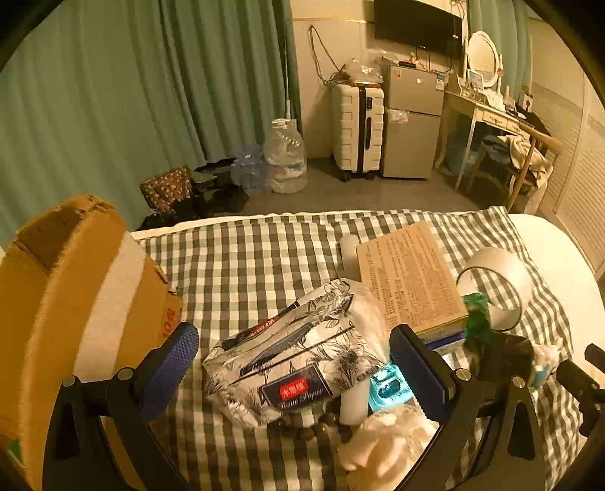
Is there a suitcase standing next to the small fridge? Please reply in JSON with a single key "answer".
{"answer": "yes"}
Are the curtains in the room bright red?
No, they're green.
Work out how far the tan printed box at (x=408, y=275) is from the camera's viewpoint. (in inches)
6.4 inches
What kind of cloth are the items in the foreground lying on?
They are lying on a black-and-white checkered cloth.
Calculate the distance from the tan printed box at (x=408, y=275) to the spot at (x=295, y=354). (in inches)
4.0 inches
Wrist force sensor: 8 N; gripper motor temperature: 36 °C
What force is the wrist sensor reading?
8 N
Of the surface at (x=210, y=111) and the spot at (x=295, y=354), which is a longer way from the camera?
the surface at (x=210, y=111)
